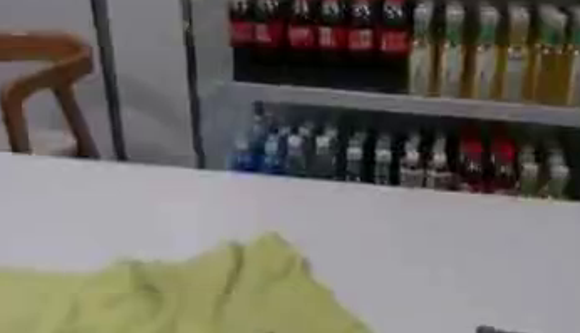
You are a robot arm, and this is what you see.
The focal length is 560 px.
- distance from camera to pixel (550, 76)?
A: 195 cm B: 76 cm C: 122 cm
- C
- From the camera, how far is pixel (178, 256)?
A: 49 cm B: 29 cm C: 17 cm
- A
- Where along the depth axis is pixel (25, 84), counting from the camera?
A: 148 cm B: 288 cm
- A
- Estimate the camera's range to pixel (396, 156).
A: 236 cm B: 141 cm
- B
